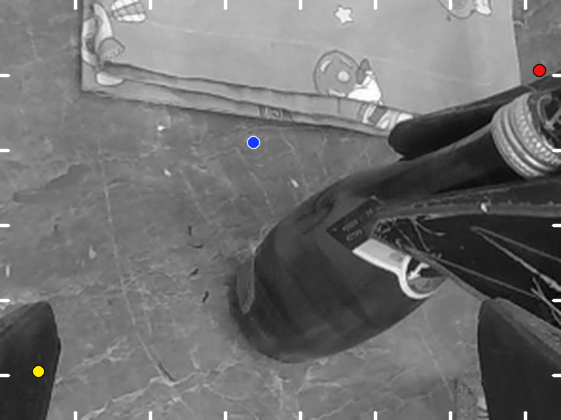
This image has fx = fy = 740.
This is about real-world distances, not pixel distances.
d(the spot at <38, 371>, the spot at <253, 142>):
28.1 centimetres
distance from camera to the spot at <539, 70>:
51.4 centimetres
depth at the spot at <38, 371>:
13.6 centimetres
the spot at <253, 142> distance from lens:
40.8 centimetres
